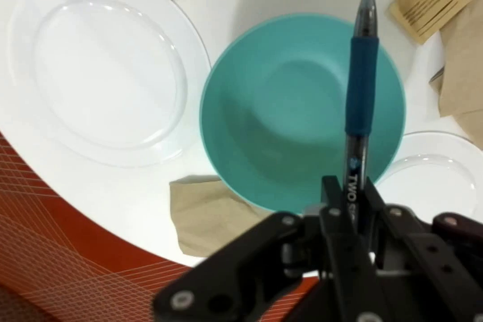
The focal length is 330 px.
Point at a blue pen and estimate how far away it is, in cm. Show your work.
Location: (365, 37)
Edge pixels: (346, 112), (372, 115)
Span in the image = √((372 − 346)² + (115 − 112)²) = 26 px
True span ≈ 1.1 cm
Distance = focal length × true span ÷ span in the image = 330 × 1.1 ÷ 26 = 14.0 cm
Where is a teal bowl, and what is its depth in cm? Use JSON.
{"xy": [272, 115], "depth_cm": 33.1}
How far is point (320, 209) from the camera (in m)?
0.135
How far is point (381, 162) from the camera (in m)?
0.297
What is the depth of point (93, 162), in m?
0.346
